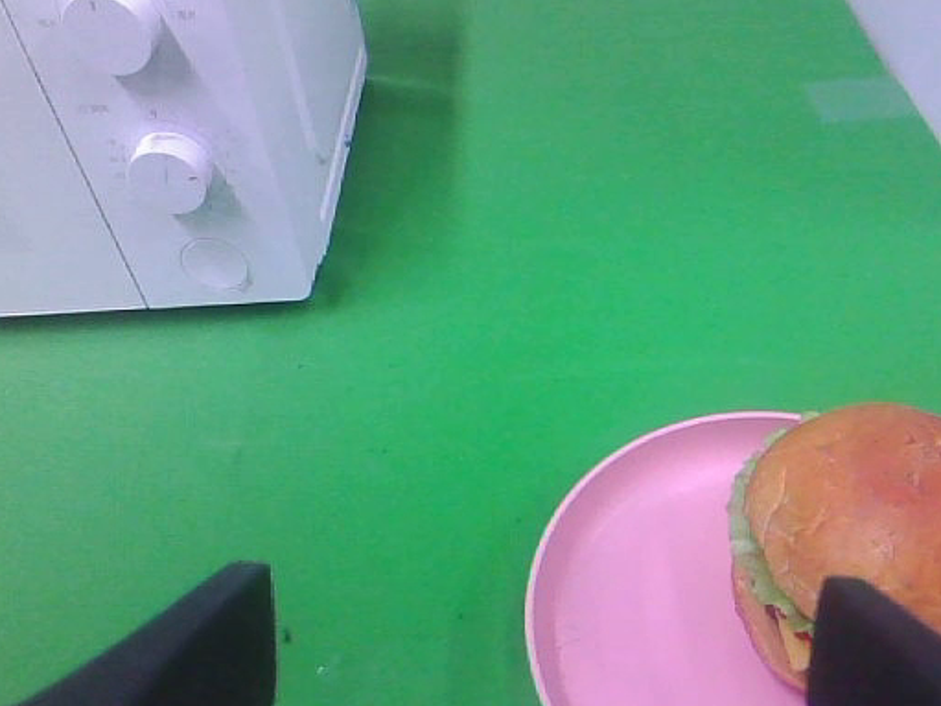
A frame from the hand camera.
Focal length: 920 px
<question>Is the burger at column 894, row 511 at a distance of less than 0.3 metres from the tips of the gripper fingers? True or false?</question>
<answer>True.</answer>
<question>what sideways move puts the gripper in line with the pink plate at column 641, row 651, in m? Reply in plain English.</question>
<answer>I need to move sideways to line up with the pink plate at column 641, row 651, and the move is 0.042 metres to the right.</answer>
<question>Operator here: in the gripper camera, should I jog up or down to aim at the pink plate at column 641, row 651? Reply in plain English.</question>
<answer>To aim directly at the pink plate at column 641, row 651, the end effector must shift, in its own camera frame, down.</answer>
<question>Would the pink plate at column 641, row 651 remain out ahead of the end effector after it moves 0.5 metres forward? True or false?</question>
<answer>False.</answer>
